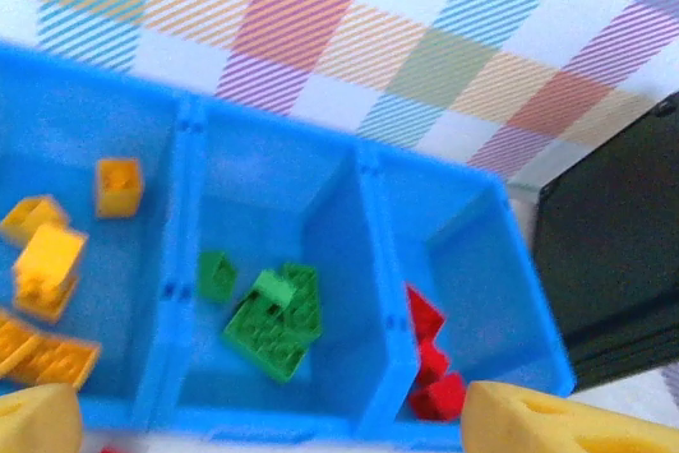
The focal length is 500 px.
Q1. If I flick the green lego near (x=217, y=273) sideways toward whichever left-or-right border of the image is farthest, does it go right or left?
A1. right

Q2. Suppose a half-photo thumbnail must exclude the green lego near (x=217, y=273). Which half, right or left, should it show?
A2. right

